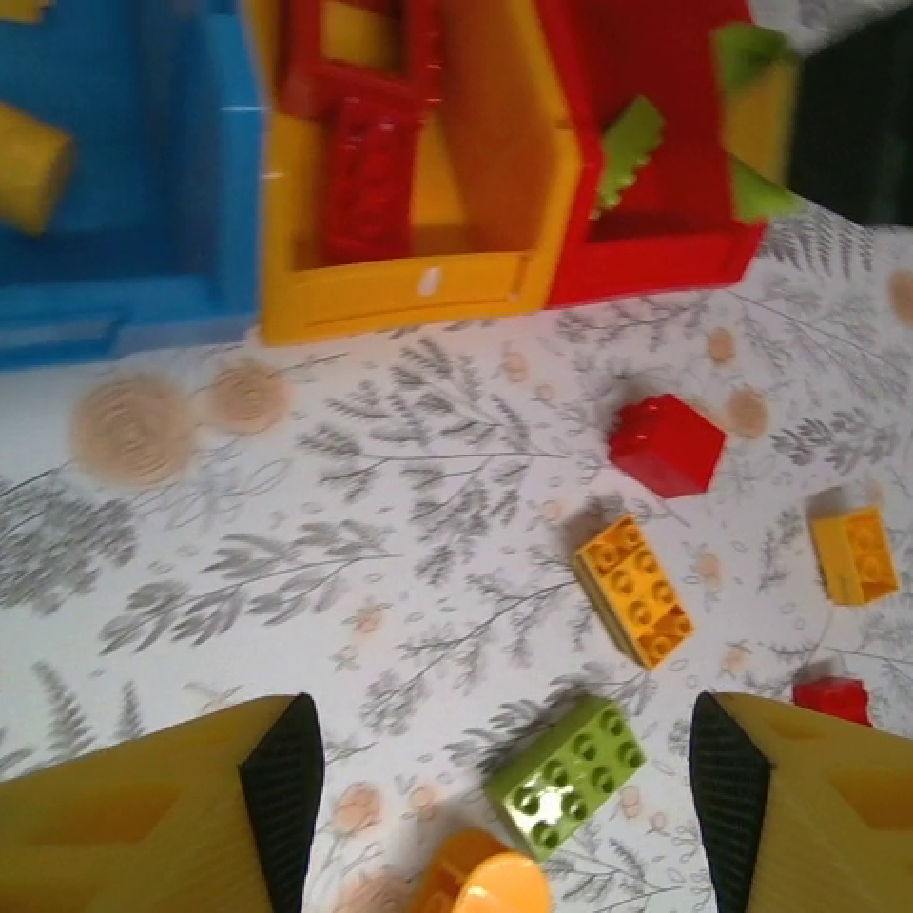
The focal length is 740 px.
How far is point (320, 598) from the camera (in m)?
0.28
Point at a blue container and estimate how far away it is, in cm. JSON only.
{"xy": [67, 267], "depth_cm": 26.2}
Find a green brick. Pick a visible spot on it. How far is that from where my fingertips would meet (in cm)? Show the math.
Where the fingertips would meet: at (505, 728), depth ~ 9.4 cm
Green brick: at (565, 769), depth ~ 29.4 cm
Forward = object depth - fingertip depth = 29.4 - 9.4 = 20.0 cm
Right of the fingertips ~ 2.8 cm
Down from the fingertips ~ 9.0 cm
Total distance = sqrt(forward**2 + right**2 + down**2) = sqrt(20.0**2 + 2.8**2 + 9.0**2) = 22.1 cm
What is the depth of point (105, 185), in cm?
27.1
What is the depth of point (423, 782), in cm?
29.1
